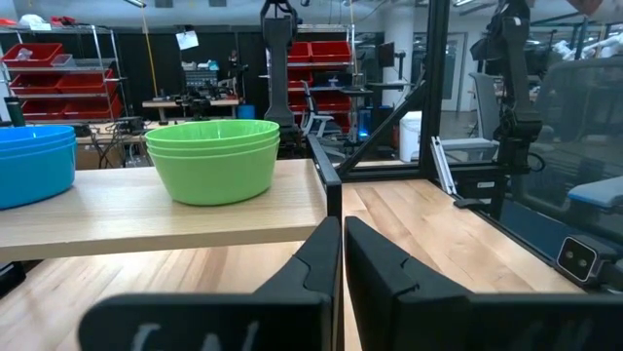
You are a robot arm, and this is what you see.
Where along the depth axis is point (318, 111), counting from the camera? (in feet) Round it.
around 13 ft
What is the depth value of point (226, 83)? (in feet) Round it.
around 14 ft
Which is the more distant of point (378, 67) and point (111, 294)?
point (378, 67)
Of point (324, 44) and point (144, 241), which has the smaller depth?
point (144, 241)
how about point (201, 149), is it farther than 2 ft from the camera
no
